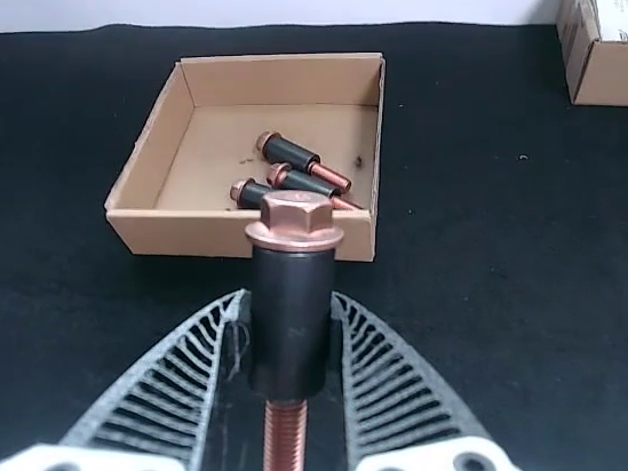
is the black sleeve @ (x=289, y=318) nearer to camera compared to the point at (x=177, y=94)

Yes

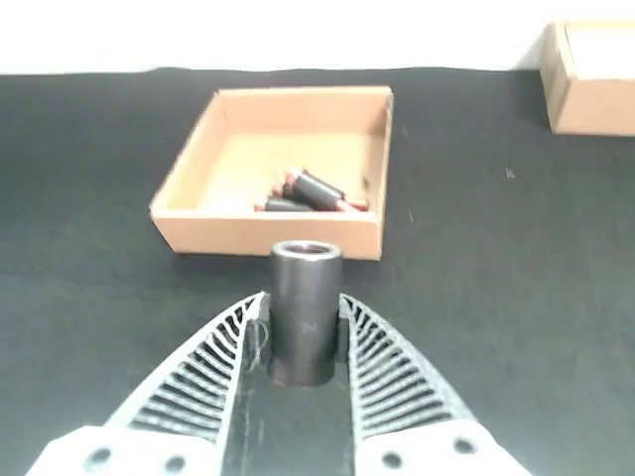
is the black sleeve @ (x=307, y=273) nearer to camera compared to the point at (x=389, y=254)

Yes

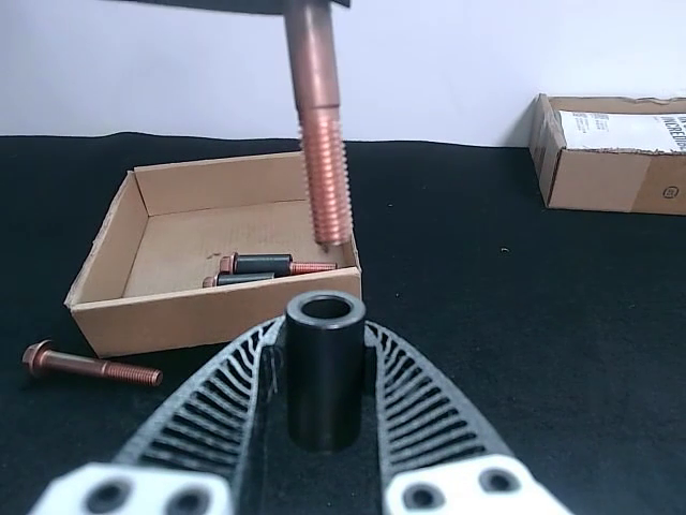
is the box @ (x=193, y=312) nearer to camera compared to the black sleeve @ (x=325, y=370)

No

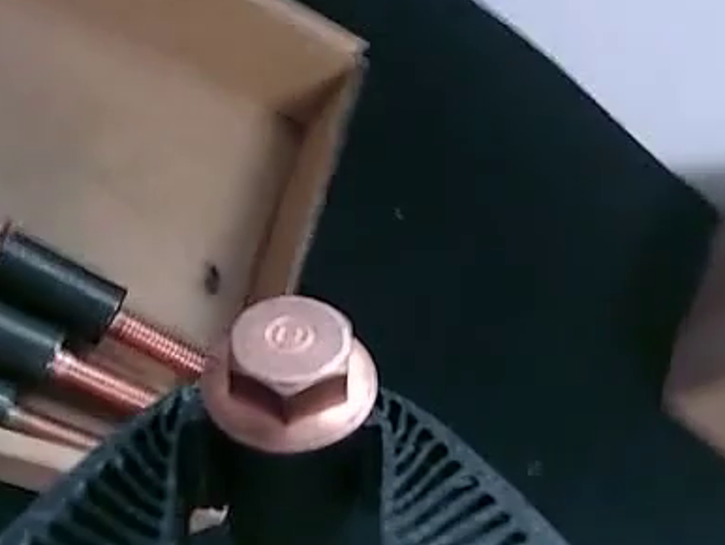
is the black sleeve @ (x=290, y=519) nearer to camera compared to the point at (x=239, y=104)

Yes

